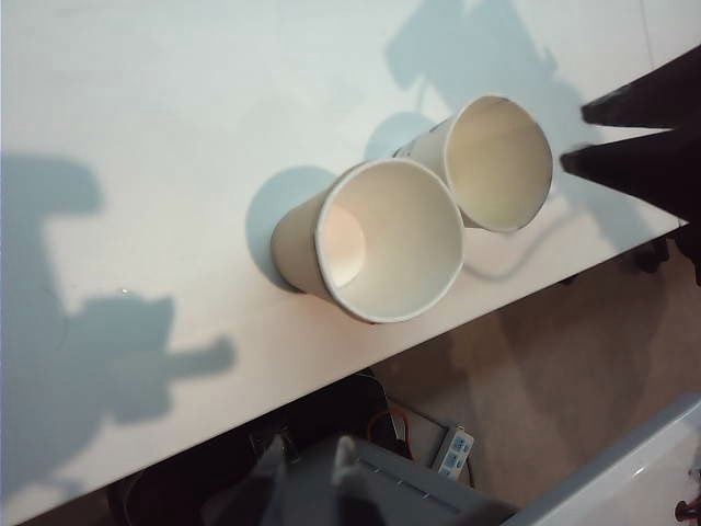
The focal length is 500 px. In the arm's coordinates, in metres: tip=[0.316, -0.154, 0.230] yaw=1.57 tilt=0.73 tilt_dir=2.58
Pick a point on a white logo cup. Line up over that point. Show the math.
White logo cup: at (492, 161)
Spot straight below the gripper: (184, 359)
Offset right in the picture ≈ 0.167 m
Offset up in the picture ≈ 0.122 m
Picture right, in the arm's axes = (cos(yaw), sin(yaw)) = (cos(1.57), sin(1.57)) = (0.001, 1.000)
Picture up, in the arm's axes = (-sin(yaw), cos(yaw)) = (-1.000, 0.001)
Move = offset right * picture right + offset up * picture up = 0.167 * (0.001, 1.000) + 0.122 * (-1.000, 0.001) = (-0.122, 0.167) m
New position = tip + move = (0.316, -0.154) + (-0.122, 0.167) = (0.194, 0.013) m
Distance to move = sqrt((-0.122)^2 + 0.167^2) = 0.207 m
Lined up to begin with (within 0.02 m)? 0.207 >= 0.02, so no
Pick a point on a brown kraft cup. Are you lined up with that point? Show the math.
Brown kraft cup: at (371, 244)
Spot straight below the gripper: (184, 359)
Offset right in the picture ≈ 0.102 m
Offset up in the picture ≈ 0.069 m
Picture right, in the arm's axes = (cos(yaw), sin(yaw)) = (cos(1.57), sin(1.57)) = (0.001, 1.000)
Picture up, in the arm's axes = (-sin(yaw), cos(yaw)) = (-1.000, 0.001)
Move = offset right * picture right + offset up * picture up = 0.102 * (0.001, 1.000) + 0.069 * (-1.000, 0.001) = (-0.069, 0.102) m
New position = tip + move = (0.316, -0.154) + (-0.069, 0.102) = (0.247, -0.052) m
Distance to move = sqrt((-0.069)^2 + 0.102^2) = 0.123 m
Lined up (within 0.02 m)? 0.123 >= 0.02, so no
